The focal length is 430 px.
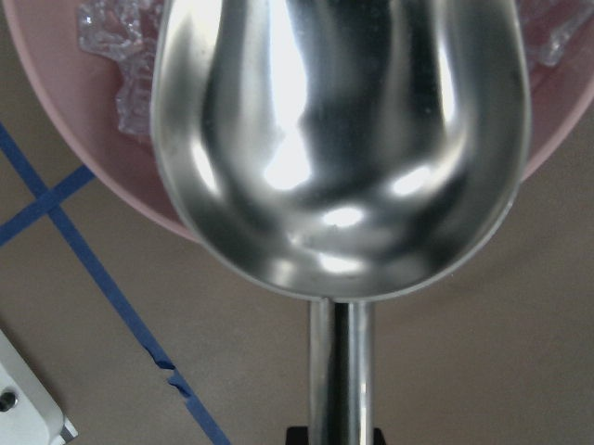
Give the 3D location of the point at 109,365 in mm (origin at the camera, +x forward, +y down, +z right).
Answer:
(270, 91, -118)

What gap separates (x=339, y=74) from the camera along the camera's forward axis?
0.116 meters

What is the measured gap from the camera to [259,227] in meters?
0.117

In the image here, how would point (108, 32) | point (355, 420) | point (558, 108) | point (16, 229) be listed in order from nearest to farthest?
point (355, 420), point (558, 108), point (108, 32), point (16, 229)

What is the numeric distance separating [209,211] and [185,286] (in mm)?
150

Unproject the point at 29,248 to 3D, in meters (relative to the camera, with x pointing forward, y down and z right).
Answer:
(0.261, 0.017, -0.164)

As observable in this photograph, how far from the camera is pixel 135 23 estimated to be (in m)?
0.174

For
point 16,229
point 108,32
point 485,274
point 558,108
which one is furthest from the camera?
point 16,229

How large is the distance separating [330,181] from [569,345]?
0.205 m

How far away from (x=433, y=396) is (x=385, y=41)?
8.34 inches

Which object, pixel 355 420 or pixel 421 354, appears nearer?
pixel 355 420

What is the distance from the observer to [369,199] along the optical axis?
0.118m

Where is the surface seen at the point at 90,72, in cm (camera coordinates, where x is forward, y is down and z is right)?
(17.3, -6.0, -8.4)

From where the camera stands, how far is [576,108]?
129 mm

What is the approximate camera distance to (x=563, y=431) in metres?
0.250

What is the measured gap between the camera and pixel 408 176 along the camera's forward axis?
0.118 meters

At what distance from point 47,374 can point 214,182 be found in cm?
23.6

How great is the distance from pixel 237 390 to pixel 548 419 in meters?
0.185

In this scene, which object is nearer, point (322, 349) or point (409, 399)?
point (322, 349)

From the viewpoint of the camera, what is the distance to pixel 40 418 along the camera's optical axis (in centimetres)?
26.8

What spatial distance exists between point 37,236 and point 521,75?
0.265 metres

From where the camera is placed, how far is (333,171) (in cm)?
11.8

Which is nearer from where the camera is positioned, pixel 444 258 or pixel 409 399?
pixel 444 258
